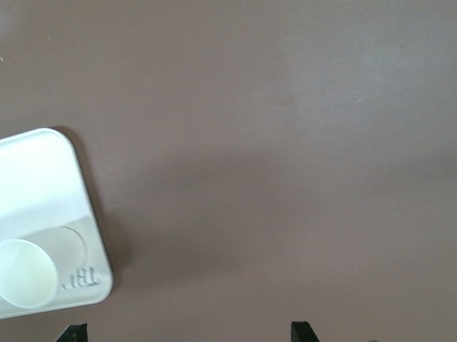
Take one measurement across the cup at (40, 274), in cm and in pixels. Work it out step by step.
Real size ≈ 7.3 cm
Opposite edges: (29, 234), (48, 302)
Size in pixels = √((48 − 29)² + (302 − 234)²) = 71 px
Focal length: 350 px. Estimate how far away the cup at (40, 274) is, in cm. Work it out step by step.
Distance = focal length × real size ÷ size in pixels = 350 × 7.3 ÷ 71 = 36.0 cm
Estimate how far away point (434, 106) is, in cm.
34.1
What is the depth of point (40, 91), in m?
0.39
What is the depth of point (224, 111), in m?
0.37
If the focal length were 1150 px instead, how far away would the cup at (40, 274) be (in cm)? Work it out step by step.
Distance = focal length × real size ÷ size in pixels = 1150 × 7.3 ÷ 71 = 118.2 cm
